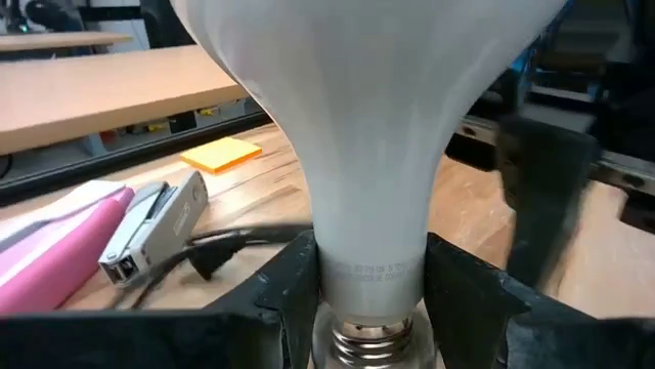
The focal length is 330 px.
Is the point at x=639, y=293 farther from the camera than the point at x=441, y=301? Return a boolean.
true
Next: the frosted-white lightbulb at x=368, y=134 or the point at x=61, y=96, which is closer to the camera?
frosted-white lightbulb at x=368, y=134
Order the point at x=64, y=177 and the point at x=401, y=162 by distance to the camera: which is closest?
point at x=401, y=162
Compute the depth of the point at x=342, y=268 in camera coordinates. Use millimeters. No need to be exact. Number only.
86
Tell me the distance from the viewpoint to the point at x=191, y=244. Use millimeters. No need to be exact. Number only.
269
